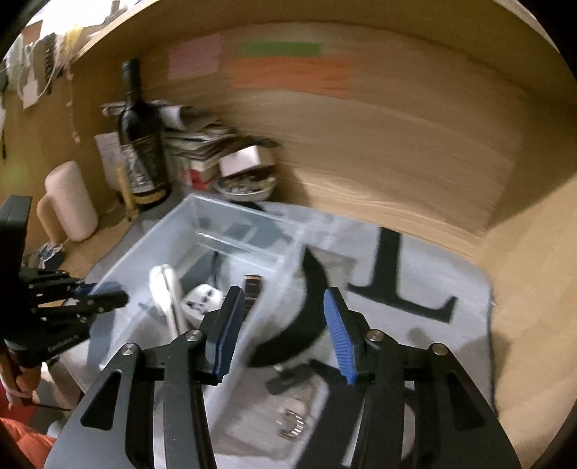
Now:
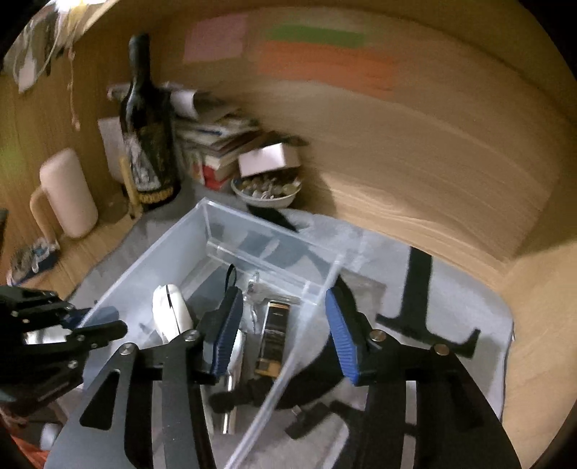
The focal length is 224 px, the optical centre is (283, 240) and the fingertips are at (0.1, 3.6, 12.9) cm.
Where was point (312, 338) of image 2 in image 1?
[286, 305]
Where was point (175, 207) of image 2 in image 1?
[167, 207]
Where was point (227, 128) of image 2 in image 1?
[209, 136]
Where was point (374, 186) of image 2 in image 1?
[342, 176]
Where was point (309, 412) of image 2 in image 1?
[289, 371]
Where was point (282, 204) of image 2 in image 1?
[259, 197]
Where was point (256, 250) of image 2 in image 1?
[238, 236]
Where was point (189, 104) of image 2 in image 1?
[176, 117]
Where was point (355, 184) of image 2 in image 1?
[324, 176]
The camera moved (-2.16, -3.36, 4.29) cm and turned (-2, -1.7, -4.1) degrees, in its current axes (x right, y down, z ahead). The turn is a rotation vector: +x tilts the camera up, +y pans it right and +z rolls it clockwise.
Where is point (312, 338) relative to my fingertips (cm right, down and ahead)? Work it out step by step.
Match in image 1: (286, 305)
Lens distortion: too large to triangulate
Depth by eye ≈ 21.3 cm
Right of the camera ≈ 3.0 cm
Down from the camera ≈ 10.1 cm
From the fingertips = (right, down, depth) − fingertips = (3.0, 10.1, 21.3) − (0.1, 3.6, 12.9) = (2.9, 6.5, 8.4) cm
Between the fingers? no
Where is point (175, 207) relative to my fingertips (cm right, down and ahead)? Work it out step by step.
Match in image 1: (167, 207)
Lens distortion: too large to triangulate
Depth by eye ≈ 30.3 cm
Right of the camera ≈ -16.2 cm
Down from the camera ≈ -4.8 cm
From the fingertips = (right, down, depth) − fingertips = (-16.2, -4.8, 30.3) − (0.1, 3.6, 12.9) = (-16.3, -8.4, 17.4) cm
Between the fingers? no
